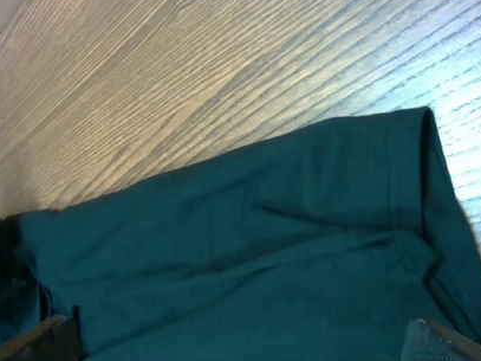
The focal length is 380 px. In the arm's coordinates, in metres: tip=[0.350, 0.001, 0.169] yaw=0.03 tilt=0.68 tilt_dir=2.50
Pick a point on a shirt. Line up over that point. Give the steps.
Shirt: at (255, 232)
Going straight down, the gripper lands at: (388, 246)
Error right in the image ≈ -0.099 m
Error up in the image ≈ 0.002 m
Image right, in the arm's axes = (cos(yaw), sin(yaw)) = (cos(0.03), sin(0.03)) = (1.000, 0.030)
Image up, in the arm's axes = (-sin(yaw), cos(yaw)) = (-0.030, 1.000)
Move = error right × image right + error up × image up = -0.099 × (1.000, 0.030) + 0.002 × (-0.030, 1.000) = (-0.099, -0.001) m
Target = tip + move = (0.350, 0.001) + (-0.099, -0.001) = (0.251, 0.000) m
Distance to move = √((-0.099)² + (-0.001)²) = 0.099 m
Lined up already (within 0.02 m)? 0.099 ≥ 0.02, so no
